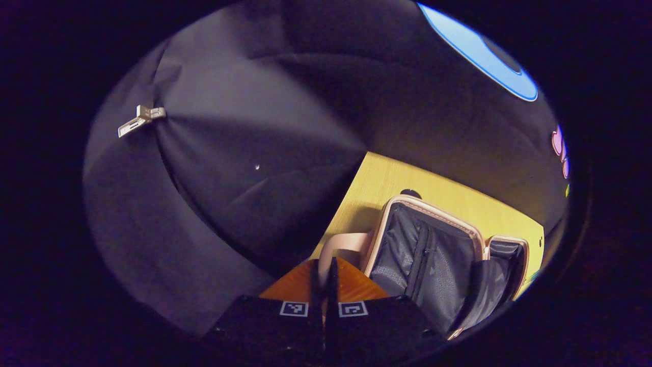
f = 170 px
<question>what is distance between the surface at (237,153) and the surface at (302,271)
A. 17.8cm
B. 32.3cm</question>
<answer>B.</answer>
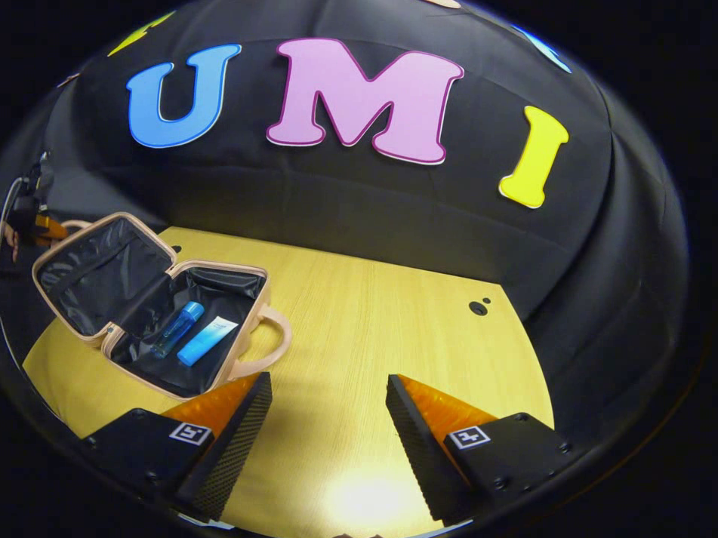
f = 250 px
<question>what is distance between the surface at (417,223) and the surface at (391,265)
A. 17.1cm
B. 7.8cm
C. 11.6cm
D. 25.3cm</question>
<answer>A.</answer>
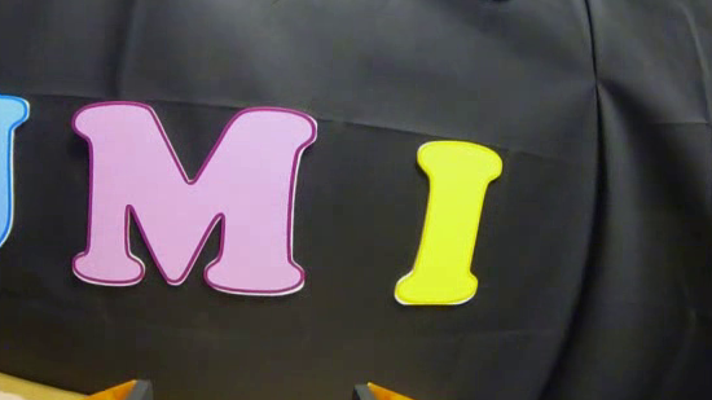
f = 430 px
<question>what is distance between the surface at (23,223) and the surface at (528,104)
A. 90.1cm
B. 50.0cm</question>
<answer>A.</answer>
